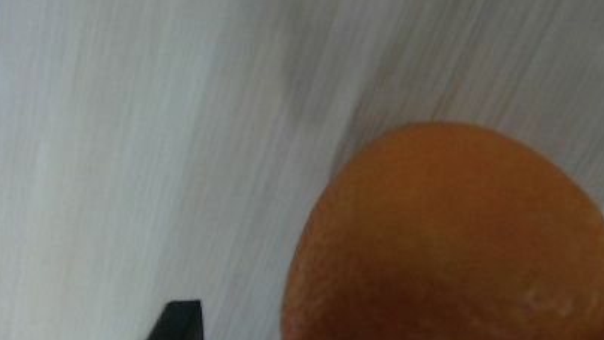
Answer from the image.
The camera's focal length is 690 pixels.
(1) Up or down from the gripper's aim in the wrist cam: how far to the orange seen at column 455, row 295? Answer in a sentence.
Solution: Shift 18 mm up to line up.
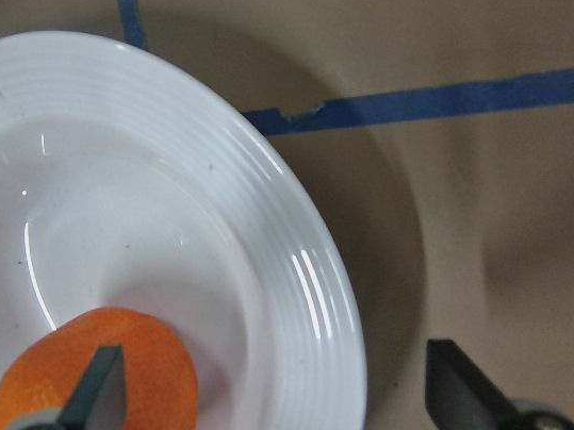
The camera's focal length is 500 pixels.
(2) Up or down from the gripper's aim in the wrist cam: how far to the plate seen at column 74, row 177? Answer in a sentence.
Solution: Shift 51 mm up to line up.
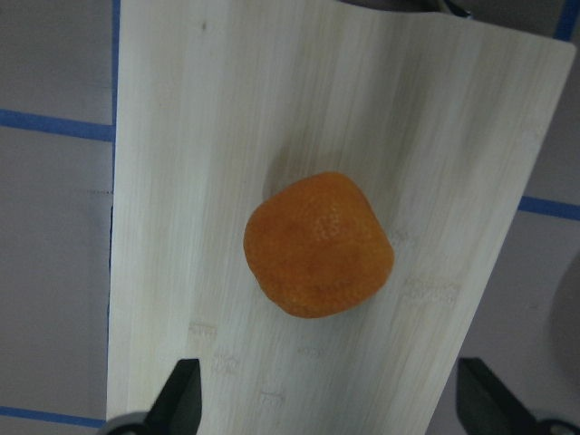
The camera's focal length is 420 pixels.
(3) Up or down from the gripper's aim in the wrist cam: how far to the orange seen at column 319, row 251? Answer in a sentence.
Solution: Shift 39 mm up to line up.
